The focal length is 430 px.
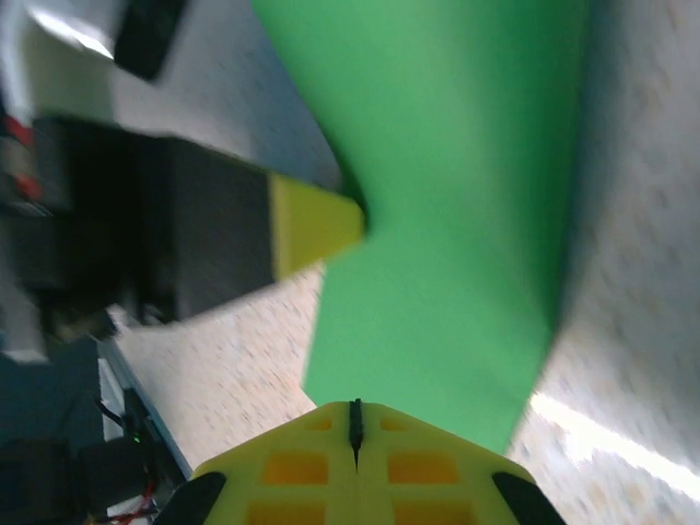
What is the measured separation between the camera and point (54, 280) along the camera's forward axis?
11.1 centimetres

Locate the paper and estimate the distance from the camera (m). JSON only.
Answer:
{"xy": [461, 197], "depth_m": 0.125}

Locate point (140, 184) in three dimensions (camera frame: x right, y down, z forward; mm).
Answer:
(-66, -26, 134)

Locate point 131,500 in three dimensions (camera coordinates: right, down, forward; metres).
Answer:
(-0.227, 0.241, 0.437)

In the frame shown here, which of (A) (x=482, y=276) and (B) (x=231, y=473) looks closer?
(B) (x=231, y=473)

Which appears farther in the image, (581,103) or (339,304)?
(339,304)

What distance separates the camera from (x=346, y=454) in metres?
0.067

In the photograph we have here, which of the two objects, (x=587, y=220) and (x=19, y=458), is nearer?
(x=587, y=220)

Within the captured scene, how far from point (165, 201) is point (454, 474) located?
0.366 ft

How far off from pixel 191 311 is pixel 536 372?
0.104 meters

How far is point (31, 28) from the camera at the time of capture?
0.422 feet

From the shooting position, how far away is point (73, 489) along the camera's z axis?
377 millimetres

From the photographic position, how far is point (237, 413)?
274 millimetres

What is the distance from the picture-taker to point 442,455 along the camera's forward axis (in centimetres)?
6.9

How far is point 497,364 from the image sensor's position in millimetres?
123

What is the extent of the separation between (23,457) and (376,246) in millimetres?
395

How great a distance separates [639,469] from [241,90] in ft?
0.751

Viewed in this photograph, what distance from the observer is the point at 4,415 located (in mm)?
632
